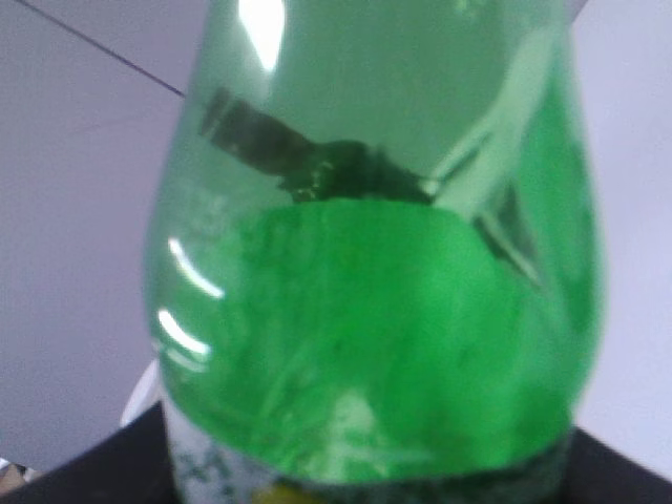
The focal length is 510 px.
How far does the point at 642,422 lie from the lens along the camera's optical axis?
20.0cm

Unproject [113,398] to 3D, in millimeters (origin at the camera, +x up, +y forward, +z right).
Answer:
(-155, 501, -217)

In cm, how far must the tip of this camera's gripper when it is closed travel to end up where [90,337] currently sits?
41.5

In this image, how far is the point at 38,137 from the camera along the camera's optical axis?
1.274 ft

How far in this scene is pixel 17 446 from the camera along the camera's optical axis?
51.7cm

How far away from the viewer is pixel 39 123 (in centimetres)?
38.5

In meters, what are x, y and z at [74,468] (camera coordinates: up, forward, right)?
(-0.030, 0.068, -0.035)

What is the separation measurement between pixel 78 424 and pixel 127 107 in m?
0.32

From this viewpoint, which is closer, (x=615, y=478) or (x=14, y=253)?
(x=615, y=478)

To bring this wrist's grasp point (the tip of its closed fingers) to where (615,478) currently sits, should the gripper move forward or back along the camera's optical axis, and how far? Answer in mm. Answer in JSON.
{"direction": "back", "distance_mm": 54}

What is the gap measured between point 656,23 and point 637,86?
0.04 meters

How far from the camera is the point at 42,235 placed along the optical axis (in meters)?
0.42

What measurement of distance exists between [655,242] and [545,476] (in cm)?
20.9

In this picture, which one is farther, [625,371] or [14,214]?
[14,214]

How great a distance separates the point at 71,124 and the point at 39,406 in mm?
280

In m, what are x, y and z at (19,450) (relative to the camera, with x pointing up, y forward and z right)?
(-0.214, 0.521, -0.321)

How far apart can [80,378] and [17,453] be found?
0.409ft

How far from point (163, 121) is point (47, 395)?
0.29m

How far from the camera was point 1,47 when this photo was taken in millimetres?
360

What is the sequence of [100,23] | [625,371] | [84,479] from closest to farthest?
[84,479] → [625,371] → [100,23]

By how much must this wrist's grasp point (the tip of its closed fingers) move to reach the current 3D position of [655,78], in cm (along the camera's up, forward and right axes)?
(12.0, 16.4, 17.1)

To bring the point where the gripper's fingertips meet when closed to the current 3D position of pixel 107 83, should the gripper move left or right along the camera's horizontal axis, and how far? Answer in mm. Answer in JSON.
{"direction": "left", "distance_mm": 173}

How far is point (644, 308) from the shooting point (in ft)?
0.74

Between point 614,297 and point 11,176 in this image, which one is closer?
point 614,297

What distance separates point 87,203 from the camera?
41.4 centimetres

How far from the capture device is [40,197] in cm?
40.6

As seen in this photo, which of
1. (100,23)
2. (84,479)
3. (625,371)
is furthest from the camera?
(100,23)
